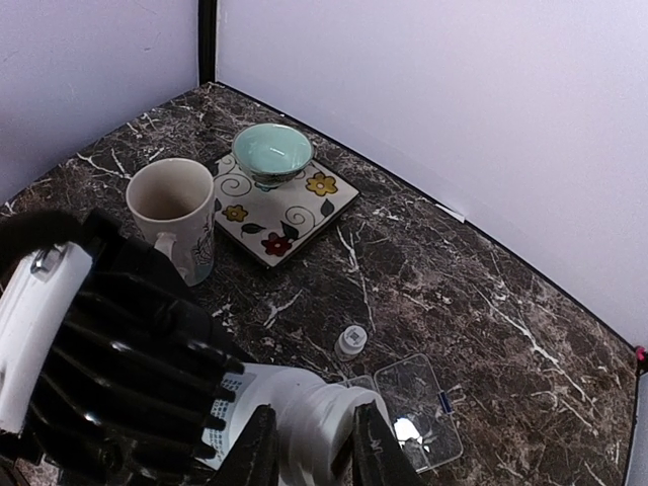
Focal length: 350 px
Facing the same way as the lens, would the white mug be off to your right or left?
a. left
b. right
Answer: a.
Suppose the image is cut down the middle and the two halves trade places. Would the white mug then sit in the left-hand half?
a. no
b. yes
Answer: a.
